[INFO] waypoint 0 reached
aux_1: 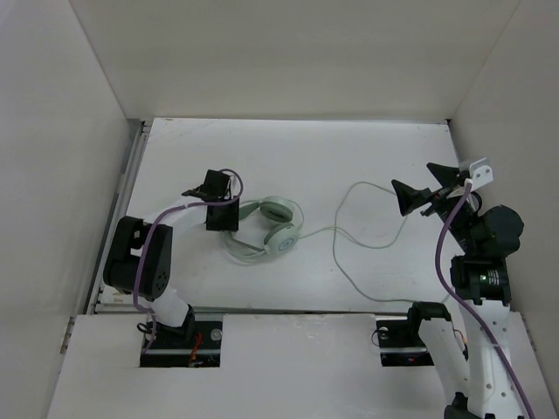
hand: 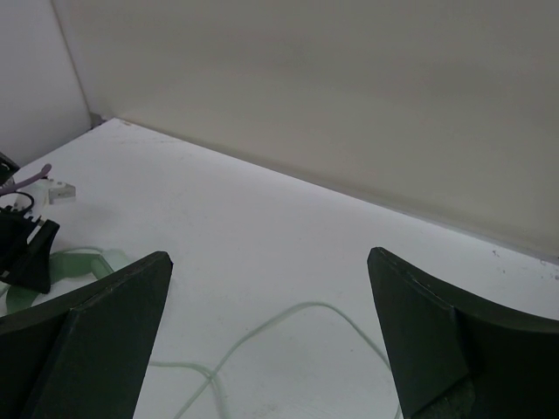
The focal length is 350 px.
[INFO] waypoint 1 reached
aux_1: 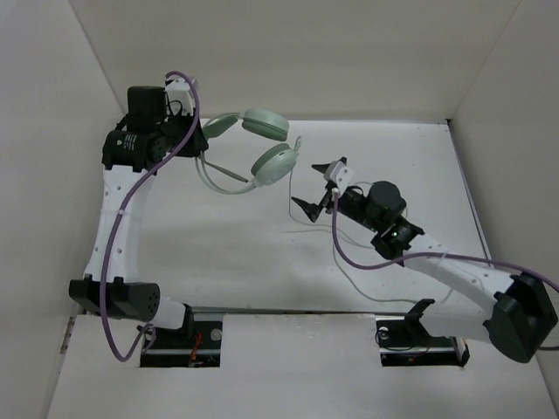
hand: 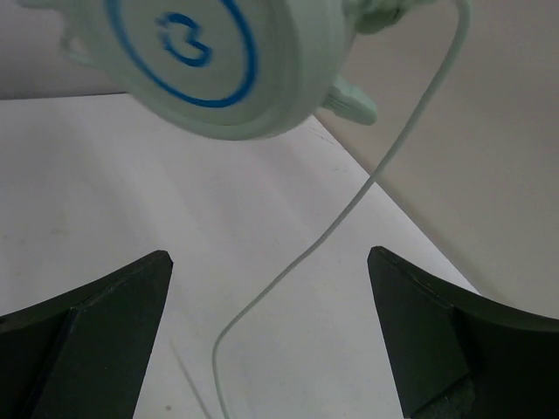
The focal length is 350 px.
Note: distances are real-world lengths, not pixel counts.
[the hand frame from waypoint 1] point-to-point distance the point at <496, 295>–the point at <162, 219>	541mm.
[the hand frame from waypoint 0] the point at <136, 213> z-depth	676mm.
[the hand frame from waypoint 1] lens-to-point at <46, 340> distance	71mm.
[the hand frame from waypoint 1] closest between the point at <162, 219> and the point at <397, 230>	The point at <162, 219>.
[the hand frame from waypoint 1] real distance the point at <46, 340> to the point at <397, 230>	591mm.
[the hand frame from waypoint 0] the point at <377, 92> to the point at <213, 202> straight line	377mm.
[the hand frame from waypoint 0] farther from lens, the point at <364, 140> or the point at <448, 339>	The point at <364, 140>.
